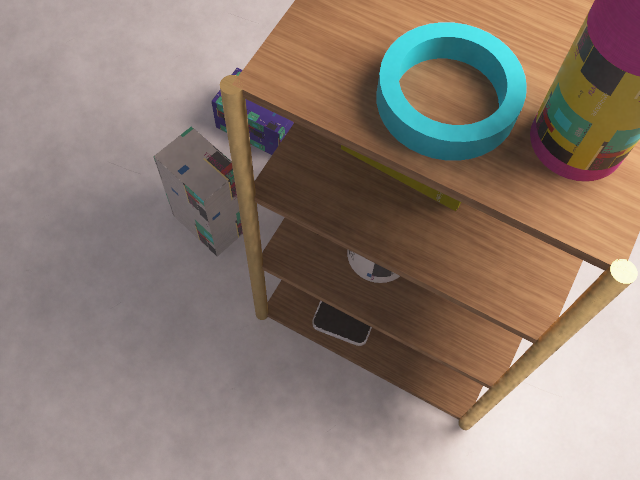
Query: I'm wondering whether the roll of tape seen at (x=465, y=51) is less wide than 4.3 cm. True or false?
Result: false
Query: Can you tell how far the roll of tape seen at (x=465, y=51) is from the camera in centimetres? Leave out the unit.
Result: 53.5
